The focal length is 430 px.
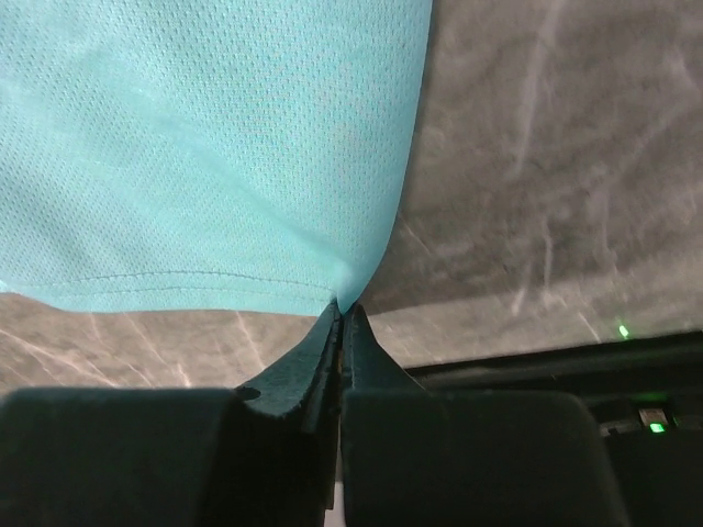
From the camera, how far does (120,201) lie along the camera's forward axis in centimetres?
12.9

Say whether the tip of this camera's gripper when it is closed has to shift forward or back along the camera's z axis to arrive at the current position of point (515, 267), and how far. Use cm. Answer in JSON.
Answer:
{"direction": "back", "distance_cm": 2.3}

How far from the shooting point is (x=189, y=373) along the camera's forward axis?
20.8 cm

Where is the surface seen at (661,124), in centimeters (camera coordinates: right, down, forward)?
(6.4, -2.9, 9.0)

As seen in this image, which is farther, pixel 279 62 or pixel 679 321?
pixel 679 321

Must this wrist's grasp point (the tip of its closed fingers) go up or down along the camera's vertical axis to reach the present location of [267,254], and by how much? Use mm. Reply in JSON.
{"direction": "up", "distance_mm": 21}

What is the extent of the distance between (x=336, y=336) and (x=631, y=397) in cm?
11.2

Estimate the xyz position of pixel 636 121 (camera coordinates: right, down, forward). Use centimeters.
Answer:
(5.9, -3.0, 9.1)

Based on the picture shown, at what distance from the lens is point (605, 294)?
0.129 meters

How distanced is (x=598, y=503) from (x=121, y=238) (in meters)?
0.149

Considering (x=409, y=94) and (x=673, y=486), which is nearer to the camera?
(x=409, y=94)

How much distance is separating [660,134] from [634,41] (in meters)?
0.023

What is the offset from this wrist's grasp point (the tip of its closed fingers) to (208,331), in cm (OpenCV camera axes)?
(-5.7, 1.0, 2.7)

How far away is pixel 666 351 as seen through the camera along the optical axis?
143 millimetres

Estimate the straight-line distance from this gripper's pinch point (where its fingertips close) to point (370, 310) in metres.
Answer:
0.009

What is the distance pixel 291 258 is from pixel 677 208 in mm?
105

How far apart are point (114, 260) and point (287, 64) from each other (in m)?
0.099

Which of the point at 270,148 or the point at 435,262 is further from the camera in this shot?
the point at 435,262

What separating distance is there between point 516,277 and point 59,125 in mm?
133

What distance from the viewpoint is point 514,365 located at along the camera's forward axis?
0.163m

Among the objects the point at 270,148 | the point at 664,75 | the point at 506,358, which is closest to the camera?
the point at 664,75

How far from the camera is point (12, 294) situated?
0.178m

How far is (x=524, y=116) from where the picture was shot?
93 millimetres

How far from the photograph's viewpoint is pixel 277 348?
179 millimetres

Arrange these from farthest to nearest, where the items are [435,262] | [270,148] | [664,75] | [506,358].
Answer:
[506,358] > [435,262] > [270,148] > [664,75]

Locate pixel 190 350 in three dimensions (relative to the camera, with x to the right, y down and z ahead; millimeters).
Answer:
(-75, 40, 191)

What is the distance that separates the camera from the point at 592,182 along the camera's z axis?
0.103 metres
